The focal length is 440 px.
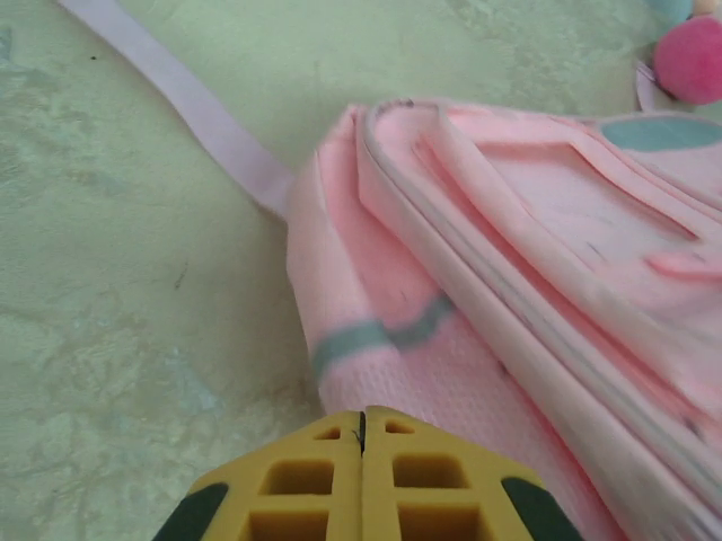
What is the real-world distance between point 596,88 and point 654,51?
0.387ft

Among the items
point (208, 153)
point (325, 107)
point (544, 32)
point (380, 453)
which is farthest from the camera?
point (544, 32)

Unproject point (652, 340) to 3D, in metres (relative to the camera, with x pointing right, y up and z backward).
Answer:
(0.092, -0.023, -0.135)

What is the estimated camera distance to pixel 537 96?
0.360 metres

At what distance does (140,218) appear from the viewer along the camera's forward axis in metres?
0.195

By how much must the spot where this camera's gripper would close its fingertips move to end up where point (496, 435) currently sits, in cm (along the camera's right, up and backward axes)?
(3.9, -1.4, -3.1)

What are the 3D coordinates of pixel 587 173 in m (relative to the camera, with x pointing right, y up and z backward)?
(0.123, 0.051, -0.234)

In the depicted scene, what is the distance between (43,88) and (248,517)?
216 mm

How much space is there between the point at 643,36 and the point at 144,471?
0.617 m

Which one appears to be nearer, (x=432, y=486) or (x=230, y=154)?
(x=432, y=486)

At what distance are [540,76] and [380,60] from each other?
0.539 feet

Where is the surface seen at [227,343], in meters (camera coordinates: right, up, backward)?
(-0.057, -0.034, -0.195)

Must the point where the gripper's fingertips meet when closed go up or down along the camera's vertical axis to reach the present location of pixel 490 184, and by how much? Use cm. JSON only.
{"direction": "up", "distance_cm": 6.6}

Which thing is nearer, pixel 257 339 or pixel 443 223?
pixel 443 223

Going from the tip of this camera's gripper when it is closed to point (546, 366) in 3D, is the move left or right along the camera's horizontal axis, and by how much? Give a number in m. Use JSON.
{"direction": "right", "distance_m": 0.053}

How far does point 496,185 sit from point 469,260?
0.137 feet

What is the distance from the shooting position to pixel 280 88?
0.818ft

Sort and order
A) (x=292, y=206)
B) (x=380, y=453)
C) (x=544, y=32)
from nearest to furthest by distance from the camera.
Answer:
1. (x=380, y=453)
2. (x=292, y=206)
3. (x=544, y=32)

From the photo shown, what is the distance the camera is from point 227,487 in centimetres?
6.3

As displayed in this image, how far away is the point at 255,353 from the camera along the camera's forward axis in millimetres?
199

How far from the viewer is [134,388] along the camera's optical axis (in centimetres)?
17.5

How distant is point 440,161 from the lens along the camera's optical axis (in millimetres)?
179

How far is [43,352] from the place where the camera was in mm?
165

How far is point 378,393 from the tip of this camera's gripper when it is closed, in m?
0.030

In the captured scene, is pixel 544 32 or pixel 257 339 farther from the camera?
pixel 544 32

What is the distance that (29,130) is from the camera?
18.6 centimetres

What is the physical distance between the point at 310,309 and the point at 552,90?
1.100ft
